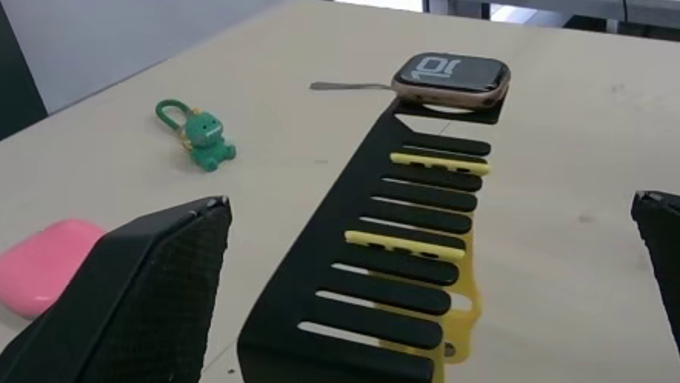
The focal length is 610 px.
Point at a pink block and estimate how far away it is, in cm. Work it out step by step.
Pixel: (31, 273)
Opposite edges: (6, 303), (69, 220)
Size in the image = √((69 − 6)² + (303 − 220)²) = 104 px
Physical size ≈ 7.2 cm
Depth = focal length × physical size / size in the image = 610 × 7.2 / 104 = 42.2 cm
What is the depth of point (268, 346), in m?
0.13
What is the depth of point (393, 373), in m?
0.13
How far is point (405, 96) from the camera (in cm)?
18.5
